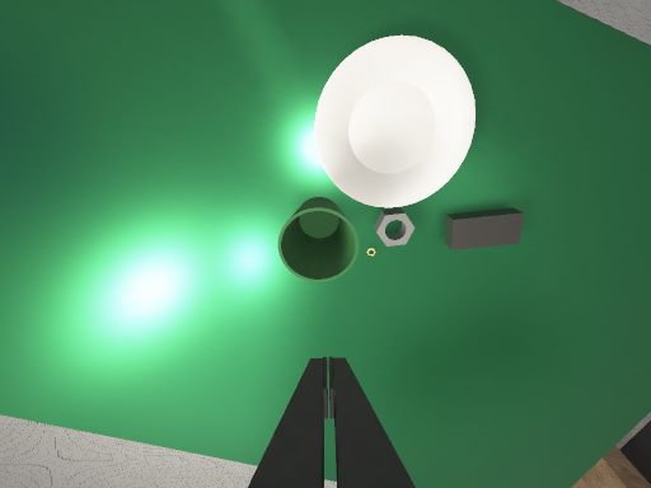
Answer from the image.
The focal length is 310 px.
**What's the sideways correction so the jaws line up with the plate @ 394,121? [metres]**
right by 0.074 metres

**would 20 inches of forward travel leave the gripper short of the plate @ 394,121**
no

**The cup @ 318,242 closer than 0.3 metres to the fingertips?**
yes

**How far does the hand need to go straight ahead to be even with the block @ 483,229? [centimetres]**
22.5 centimetres

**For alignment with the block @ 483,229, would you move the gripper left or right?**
right

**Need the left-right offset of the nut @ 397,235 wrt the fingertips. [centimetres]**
right by 8.7 centimetres

